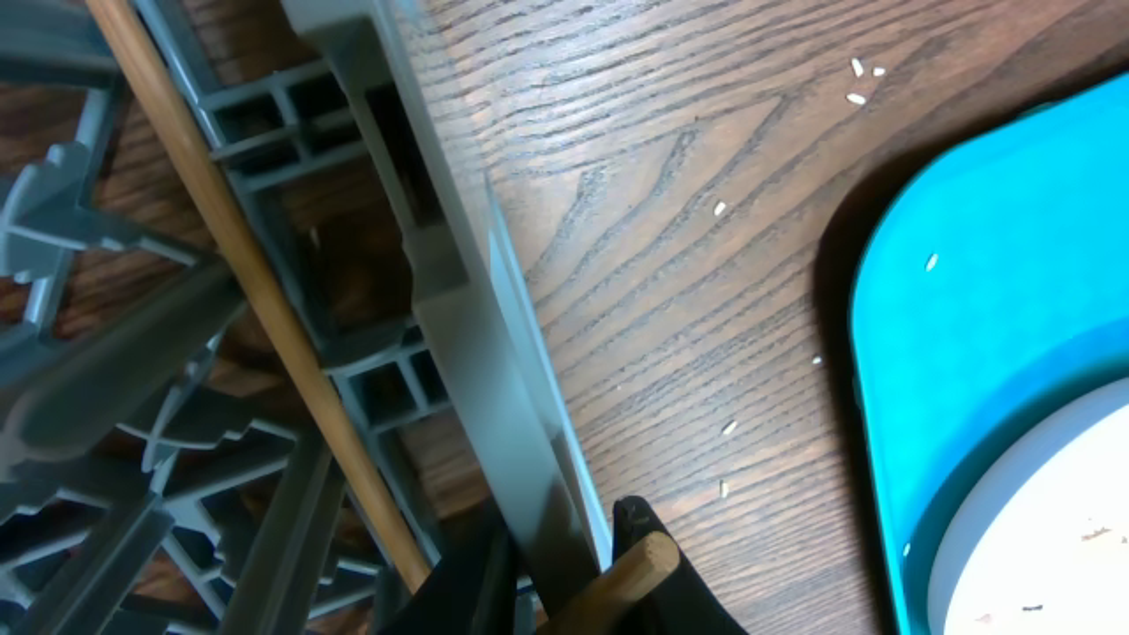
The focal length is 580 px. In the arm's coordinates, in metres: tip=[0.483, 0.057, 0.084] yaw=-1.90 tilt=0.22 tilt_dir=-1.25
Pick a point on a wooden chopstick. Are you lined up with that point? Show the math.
Wooden chopstick: pixel (627, 574)
Going straight down, the gripper lands at: (512, 337)
Gap right in the picture ≈ 0.004 m
Gap up in the picture ≈ 0.011 m (measured parallel to the ground, though from here the point appears below the landing spot)
Picture right, in the arm's axes = (cos(yaw), sin(yaw)) = (cos(-1.90), sin(-1.90)) = (-0.323, -0.946)
Picture up, in the arm's axes = (-sin(yaw), cos(yaw)) = (0.946, -0.323)
Move = gap right * picture right + gap up * picture up = 0.004 * (-0.323, -0.946) + 0.011 * (0.946, -0.323) = (0.009, -0.007) m
Target = tip + move = (0.483, 0.057) + (0.009, -0.007) = (0.492, 0.050) m
Length of the move = sqrt(0.009^2 + (-0.007)^2) = 0.011 m
Lined up (within 0.02 m)? 0.011 < 0.02, so yes
